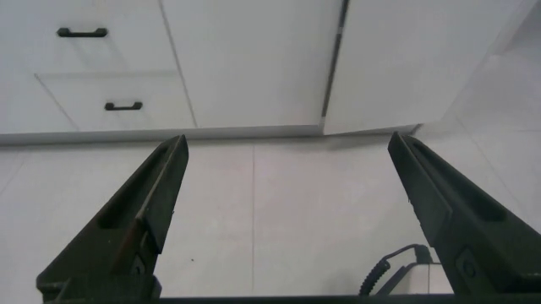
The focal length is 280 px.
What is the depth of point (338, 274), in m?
0.699
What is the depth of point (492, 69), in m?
1.366
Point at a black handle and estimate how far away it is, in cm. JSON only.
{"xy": [64, 33], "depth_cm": 60.1}
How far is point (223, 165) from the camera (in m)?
0.913
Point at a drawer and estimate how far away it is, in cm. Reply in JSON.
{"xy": [83, 94], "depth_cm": 74.6}
